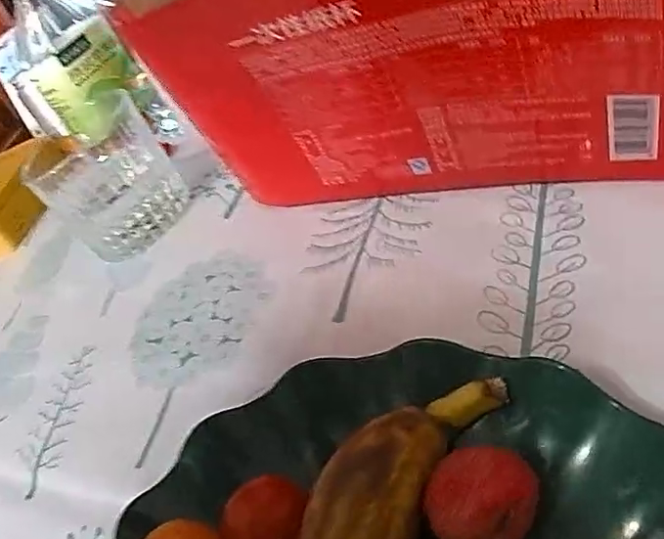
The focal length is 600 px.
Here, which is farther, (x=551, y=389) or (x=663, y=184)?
(x=663, y=184)

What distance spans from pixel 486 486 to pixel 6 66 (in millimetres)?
604

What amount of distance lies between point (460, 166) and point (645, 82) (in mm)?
98

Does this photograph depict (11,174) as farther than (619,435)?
Yes

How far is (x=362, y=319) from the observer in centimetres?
26.4

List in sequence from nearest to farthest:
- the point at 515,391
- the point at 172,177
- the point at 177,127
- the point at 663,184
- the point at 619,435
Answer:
the point at 619,435 < the point at 515,391 < the point at 663,184 < the point at 172,177 < the point at 177,127

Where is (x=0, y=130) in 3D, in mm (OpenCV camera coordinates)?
(-868, -421, 1378)

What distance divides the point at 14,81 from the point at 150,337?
33.9cm

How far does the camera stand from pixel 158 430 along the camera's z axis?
270 millimetres

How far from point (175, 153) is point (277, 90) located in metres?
0.211

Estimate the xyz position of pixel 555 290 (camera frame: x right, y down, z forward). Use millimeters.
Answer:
(92, 6, 236)

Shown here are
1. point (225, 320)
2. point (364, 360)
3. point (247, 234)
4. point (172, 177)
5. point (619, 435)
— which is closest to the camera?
point (619, 435)

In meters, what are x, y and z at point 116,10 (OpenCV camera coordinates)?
(-0.099, -0.122, 0.241)

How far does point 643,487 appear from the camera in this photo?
152mm

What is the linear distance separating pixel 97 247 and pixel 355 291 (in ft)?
0.665

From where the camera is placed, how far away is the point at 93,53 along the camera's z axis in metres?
0.430

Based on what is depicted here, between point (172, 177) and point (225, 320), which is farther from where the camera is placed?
point (172, 177)

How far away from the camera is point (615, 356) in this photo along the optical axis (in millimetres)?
205

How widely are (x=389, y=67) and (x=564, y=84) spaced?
7.0 centimetres

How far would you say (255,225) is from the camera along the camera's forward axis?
0.343 meters

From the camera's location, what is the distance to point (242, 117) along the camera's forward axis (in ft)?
0.915

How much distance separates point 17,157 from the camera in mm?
503

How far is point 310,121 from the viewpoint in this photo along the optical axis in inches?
10.76
